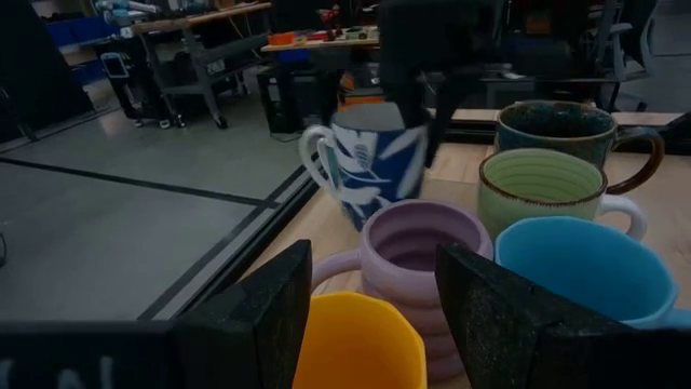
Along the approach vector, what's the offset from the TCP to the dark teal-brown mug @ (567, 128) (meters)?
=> 0.253 meters
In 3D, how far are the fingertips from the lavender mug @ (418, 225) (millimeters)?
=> 154 millimeters
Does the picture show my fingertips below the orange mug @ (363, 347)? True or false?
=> false
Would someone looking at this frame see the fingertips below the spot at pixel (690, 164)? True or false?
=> true
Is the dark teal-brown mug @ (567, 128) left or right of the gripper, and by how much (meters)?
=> right: 0.208 meters
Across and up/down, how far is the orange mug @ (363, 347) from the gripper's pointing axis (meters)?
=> left: 0.001 meters, then down: 0.097 meters
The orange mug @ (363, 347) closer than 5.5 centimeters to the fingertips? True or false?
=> false
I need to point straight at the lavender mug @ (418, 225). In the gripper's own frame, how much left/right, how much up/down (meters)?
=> right: 0.041 meters, then down: 0.052 meters
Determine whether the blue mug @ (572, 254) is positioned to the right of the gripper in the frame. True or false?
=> true
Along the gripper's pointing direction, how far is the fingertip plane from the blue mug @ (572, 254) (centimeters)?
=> 10.6 centimeters
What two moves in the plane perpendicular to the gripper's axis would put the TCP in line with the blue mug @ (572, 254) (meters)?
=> right: 0.138 meters, then down: 0.058 meters
